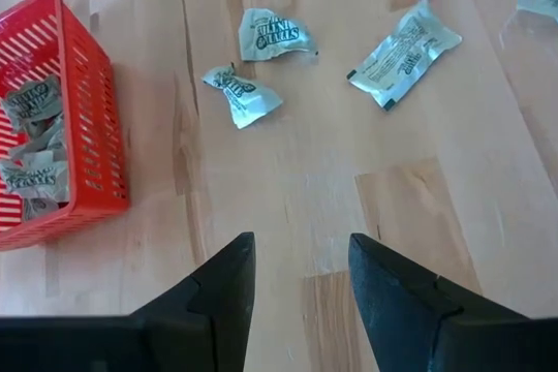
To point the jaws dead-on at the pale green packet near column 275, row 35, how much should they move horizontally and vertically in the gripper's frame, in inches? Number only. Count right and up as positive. -0.4, 2.9
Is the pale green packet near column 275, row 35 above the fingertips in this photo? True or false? True
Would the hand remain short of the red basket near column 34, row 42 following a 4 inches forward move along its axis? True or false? True
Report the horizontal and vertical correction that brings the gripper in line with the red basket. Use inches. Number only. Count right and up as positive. -7.0, 2.9
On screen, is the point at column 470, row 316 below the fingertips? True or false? True
